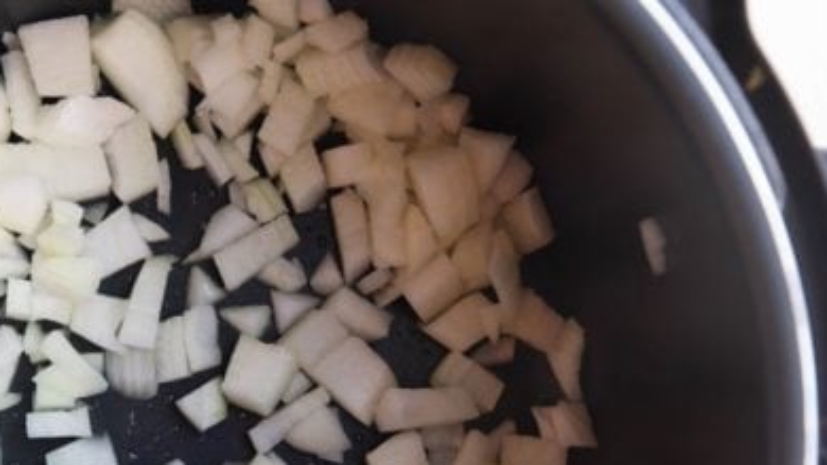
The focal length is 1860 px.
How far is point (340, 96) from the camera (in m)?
0.428
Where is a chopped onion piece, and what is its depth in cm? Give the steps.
Location: (143, 69)
Edge pixels: (113, 20), (177, 124)
Apparent size = √((177 - 113)² + (124 - 20)²) = 122 px
Physical size ≈ 2.8 cm
Depth = focal length · physical size / apparent size = 1860 · 2.8 / 122 = 42.7 cm
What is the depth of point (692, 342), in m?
0.379
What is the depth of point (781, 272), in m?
0.346
